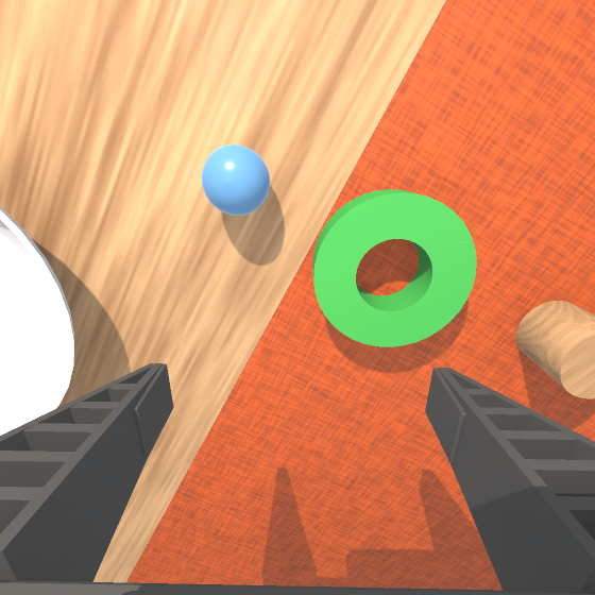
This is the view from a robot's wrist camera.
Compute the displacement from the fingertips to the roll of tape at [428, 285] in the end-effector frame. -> Right: 55 mm, then up: 6 mm, then forward: 62 mm.
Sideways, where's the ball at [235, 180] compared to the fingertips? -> Left: 24 mm.
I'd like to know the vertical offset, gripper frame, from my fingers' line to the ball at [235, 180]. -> Up: 49 mm.
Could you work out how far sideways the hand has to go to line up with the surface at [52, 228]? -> Left: 116 mm.
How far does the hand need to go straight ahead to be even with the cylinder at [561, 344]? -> Approximately 52 mm.
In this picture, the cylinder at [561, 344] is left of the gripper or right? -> Right.
